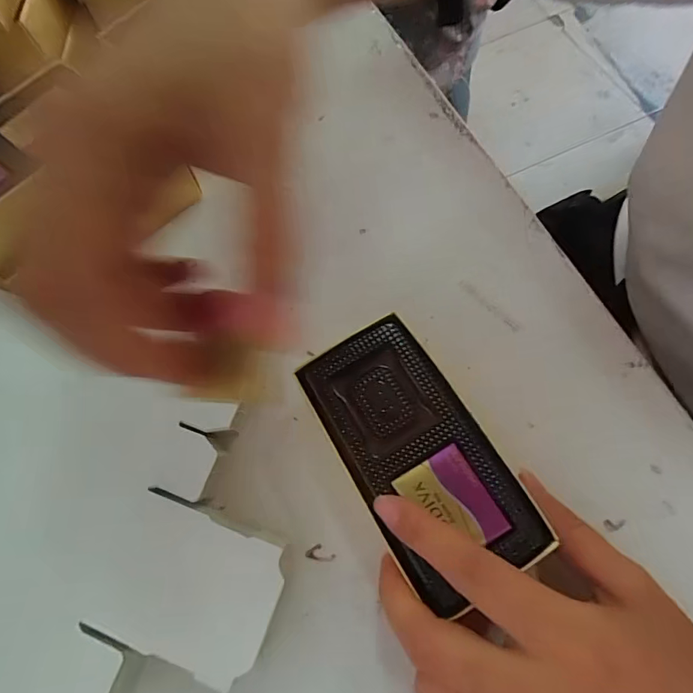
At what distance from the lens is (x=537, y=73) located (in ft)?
4.100

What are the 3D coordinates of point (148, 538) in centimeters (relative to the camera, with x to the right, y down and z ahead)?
(-8.3, 8.1, 18.8)

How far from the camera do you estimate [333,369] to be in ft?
0.659

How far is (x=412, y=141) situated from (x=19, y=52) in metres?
0.236

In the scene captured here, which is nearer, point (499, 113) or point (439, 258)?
point (439, 258)

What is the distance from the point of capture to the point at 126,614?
0.582ft

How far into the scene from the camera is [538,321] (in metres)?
0.233

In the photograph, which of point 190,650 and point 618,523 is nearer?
point 190,650

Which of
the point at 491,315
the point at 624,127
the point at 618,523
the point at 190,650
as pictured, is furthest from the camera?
the point at 624,127

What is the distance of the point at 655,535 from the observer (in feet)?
0.635

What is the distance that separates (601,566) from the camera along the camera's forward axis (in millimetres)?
166

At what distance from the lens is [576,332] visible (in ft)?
0.751

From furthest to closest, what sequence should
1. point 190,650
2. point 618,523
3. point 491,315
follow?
point 491,315
point 618,523
point 190,650

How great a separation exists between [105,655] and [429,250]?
0.785 ft

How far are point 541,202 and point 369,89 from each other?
3.257ft

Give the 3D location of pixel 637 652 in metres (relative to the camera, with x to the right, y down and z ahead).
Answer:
(0.093, 0.097, 0.142)

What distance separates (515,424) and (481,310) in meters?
0.061

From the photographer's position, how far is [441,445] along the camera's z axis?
0.611ft

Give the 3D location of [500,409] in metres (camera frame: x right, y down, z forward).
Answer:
(0.075, 0.031, 0.219)

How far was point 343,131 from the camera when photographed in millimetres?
283

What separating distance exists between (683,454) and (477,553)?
0.404 ft

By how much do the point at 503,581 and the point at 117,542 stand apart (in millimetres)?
154
